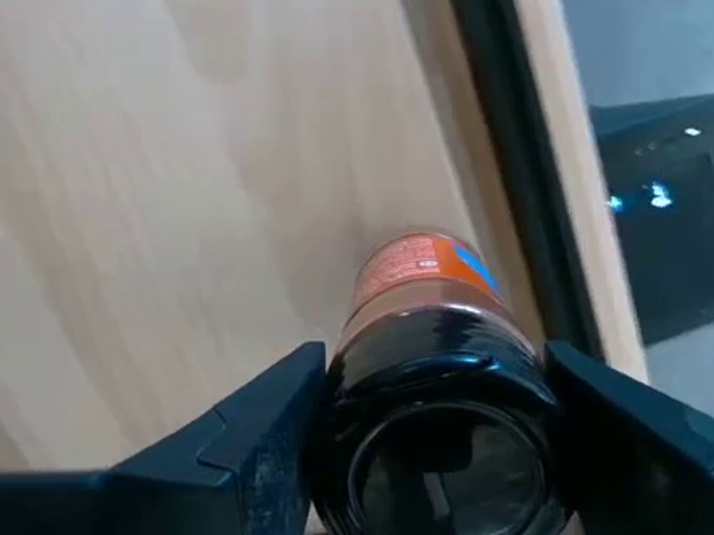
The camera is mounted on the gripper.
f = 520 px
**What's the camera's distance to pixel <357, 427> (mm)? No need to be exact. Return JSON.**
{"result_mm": 79}

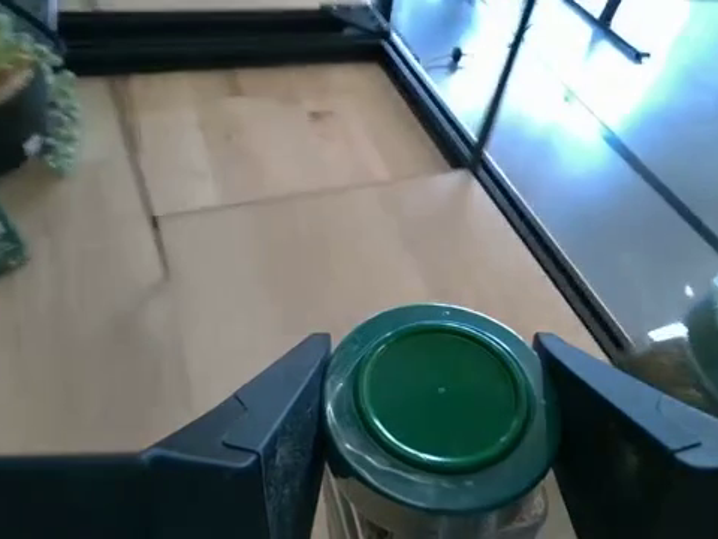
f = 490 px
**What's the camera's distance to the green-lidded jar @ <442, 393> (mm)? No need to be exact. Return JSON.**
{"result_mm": 84}

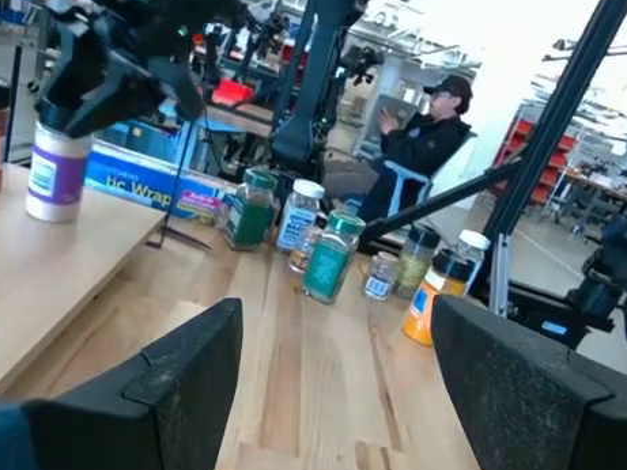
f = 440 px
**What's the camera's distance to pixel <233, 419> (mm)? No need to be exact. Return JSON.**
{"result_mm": 319}

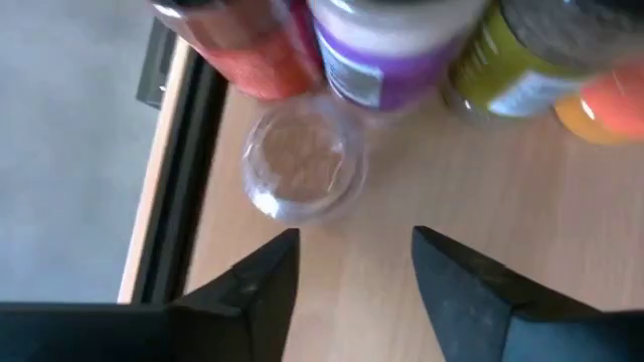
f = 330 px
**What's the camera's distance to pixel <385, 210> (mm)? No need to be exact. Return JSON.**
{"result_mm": 137}

